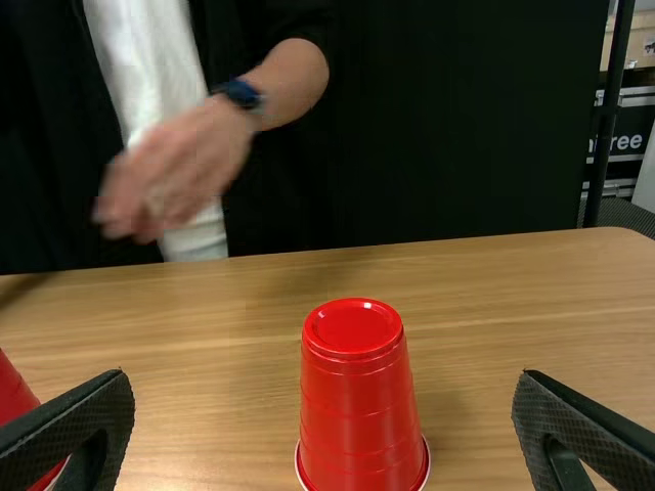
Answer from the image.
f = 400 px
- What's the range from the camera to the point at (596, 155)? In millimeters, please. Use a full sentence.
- From where the picture was taken, the point at (596, 155) is about 1010 millimeters away.
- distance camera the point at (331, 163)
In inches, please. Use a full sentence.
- The depth of the point at (331, 163) is 31.7 inches.
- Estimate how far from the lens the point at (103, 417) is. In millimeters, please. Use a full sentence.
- The depth of the point at (103, 417) is 84 millimeters.
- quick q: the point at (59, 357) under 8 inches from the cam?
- nope
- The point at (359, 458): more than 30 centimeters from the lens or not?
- nope
